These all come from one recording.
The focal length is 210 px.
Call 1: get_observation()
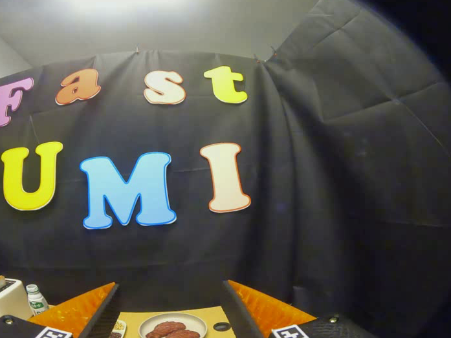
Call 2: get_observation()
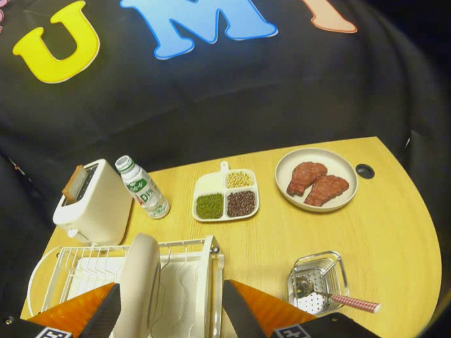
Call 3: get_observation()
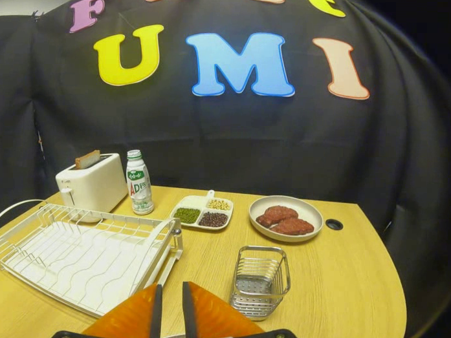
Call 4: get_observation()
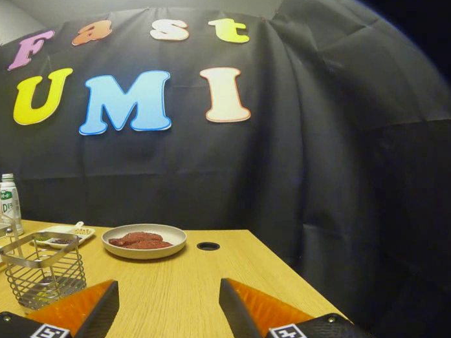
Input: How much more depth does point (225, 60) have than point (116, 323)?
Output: It's 66.7 cm deeper.
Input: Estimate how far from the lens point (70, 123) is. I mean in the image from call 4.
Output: About 62.5 cm.
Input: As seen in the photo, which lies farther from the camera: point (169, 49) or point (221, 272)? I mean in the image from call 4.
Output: Point (169, 49) sits farther back.
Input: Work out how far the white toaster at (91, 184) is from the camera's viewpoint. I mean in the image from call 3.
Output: The white toaster at (91, 184) sits about 44.5 cm away.
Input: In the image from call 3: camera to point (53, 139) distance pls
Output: Looks like 75.1 cm.
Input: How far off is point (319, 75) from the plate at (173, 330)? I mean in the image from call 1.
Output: About 115.7 cm.
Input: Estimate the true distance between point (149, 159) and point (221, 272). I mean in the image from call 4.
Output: approx 50.9 cm
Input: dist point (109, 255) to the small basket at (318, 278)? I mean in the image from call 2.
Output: About 45.8 cm, straight-line.
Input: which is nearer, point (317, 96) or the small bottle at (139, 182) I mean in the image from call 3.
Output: The small bottle at (139, 182), by the look of it.
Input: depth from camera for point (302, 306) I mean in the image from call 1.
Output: Its depth is about 65.7 cm.
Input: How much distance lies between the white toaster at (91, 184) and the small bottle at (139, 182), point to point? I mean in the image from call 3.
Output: Best guess: 12.5 cm.
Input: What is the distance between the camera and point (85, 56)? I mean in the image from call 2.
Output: Close to 41.7 cm.
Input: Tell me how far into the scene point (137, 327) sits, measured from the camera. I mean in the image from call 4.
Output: Close to 13.9 cm.
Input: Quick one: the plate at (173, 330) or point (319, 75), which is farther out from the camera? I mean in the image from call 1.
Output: Looks like point (319, 75).
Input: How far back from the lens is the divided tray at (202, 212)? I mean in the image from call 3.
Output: I'd say 54.8 cm.
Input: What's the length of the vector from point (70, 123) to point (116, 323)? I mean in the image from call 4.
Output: I get 78.1 cm.
